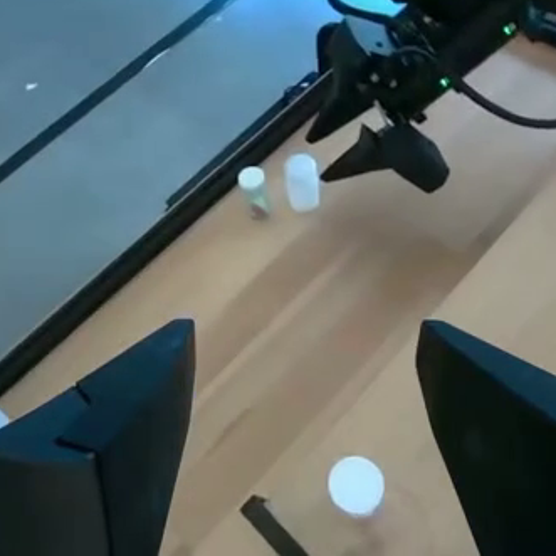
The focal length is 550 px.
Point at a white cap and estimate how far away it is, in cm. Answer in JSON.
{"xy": [356, 479], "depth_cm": 25.9}
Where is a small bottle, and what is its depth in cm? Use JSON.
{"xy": [252, 177], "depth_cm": 54.8}
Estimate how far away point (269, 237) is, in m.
0.58
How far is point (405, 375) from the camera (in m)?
0.34
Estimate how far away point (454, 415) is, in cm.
8.9
